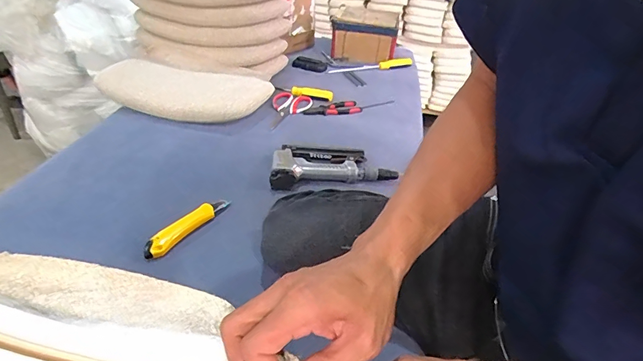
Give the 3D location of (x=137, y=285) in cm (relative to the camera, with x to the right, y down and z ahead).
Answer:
(-14.6, 8.3, 31.9)

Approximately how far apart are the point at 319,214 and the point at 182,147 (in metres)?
0.448

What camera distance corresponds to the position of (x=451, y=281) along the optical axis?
1.618 feet

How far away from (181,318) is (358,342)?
0.141 metres

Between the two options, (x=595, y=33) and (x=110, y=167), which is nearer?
(x=595, y=33)

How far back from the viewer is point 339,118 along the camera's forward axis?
3.351 feet

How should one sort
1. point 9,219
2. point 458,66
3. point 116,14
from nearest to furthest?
point 9,219
point 116,14
point 458,66

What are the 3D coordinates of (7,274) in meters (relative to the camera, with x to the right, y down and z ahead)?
(-0.252, 0.076, 0.323)

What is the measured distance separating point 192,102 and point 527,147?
806mm

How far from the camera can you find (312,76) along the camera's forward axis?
3.904 feet

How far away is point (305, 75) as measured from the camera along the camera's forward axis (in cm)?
118.9

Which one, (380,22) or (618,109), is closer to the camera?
(618,109)

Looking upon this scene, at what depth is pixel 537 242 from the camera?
0.314 meters

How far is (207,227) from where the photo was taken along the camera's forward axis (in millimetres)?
679

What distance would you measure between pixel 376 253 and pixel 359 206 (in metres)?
0.244

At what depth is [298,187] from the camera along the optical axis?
0.781m

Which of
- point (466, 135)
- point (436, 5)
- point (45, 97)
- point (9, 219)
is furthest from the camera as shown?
point (436, 5)

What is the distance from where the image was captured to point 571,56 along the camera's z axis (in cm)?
23.7

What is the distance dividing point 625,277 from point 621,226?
0.040 metres

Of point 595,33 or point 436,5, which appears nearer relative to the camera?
point 595,33

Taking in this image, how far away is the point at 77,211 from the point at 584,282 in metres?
0.729

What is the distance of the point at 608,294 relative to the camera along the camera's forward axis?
0.871ft

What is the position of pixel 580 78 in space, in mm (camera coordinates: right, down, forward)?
(149, -59, 232)
